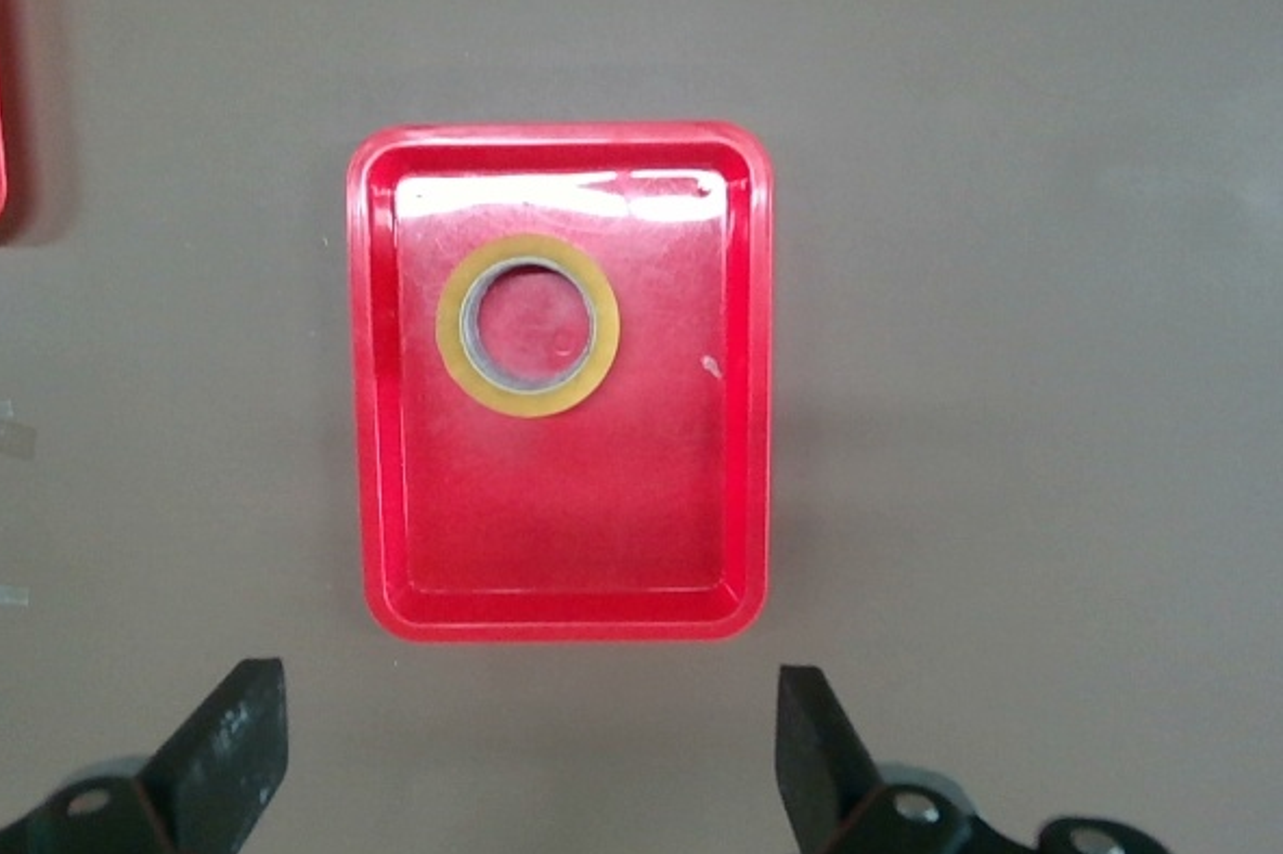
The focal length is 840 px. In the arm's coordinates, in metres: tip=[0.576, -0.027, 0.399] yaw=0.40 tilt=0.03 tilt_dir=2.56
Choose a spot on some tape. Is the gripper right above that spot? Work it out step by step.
Tape: pixel (525, 321)
Spot straight below the gripper: (584, 416)
Gap right in the picture ≈ -0.038 m
Gap up in the picture ≈ 0.064 m
Picture right, in the arm's axes = (cos(yaw), sin(yaw)) = (cos(0.40), sin(0.40)) = (0.921, 0.389)
Picture up, in the arm's axes = (-sin(yaw), cos(yaw)) = (-0.389, 0.921)
Move = gap right × picture right + gap up × picture up = -0.038 × (0.921, 0.389) + 0.064 × (-0.389, 0.921) = (-0.060, 0.044) m
Goal = tip + move = (0.576, -0.027) + (-0.060, 0.044) = (0.516, 0.017) m
Distance to move = √((-0.060)² + 0.044²) = 0.074 m
Lined up (within 0.02 m)? 0.074 ≥ 0.02, so no
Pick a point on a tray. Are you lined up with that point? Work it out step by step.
Tray: pixel (566, 516)
Spot straight below the gripper: (584, 416)
Gap right in the picture ≈ -0.013 m
Gap up in the picture ≈ -0.068 m
Picture right, in the arm's axes = (cos(yaw), sin(yaw)) = (cos(0.40), sin(0.40)) = (0.921, 0.389)
Picture up, in the arm's axes = (-sin(yaw), cos(yaw)) = (-0.389, 0.921)
Move = gap right × picture right + gap up × picture up = -0.013 × (0.921, 0.389) + (-0.068) × (-0.389, 0.921) = (0.014, -0.068) m
Goal = tip + move = (0.576, -0.027) + (0.014, -0.068) = (0.590, -0.095) m
Distance to move = √(0.014² + (-0.068)²) = 0.069 m
Lined up (within 0.02 m)? 0.069 ≥ 0.02, so no
